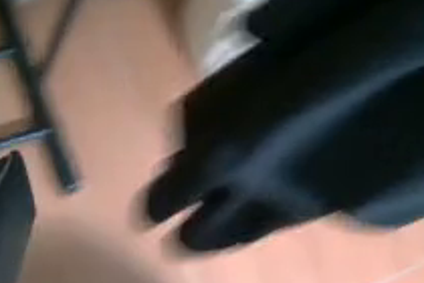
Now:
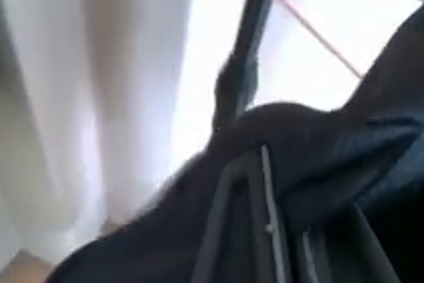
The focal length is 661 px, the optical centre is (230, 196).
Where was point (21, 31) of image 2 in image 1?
out of view
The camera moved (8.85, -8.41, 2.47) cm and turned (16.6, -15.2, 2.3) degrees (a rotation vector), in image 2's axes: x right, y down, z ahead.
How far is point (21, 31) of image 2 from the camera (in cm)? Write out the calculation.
In image 1: out of view, so can't triangulate
Depth ≈ 64.9 cm
